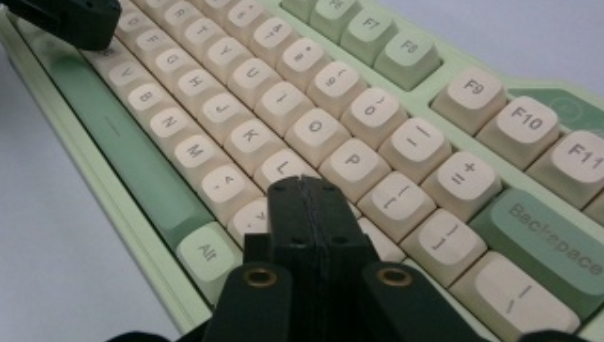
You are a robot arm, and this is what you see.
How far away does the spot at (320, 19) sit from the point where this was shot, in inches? 6.8 in
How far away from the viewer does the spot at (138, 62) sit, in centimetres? 17.9 cm
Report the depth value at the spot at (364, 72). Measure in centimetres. 16.1 cm
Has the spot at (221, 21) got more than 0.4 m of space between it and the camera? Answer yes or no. no
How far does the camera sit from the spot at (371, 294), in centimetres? 6.4 cm
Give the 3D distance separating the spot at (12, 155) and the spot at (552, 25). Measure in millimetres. 270 mm
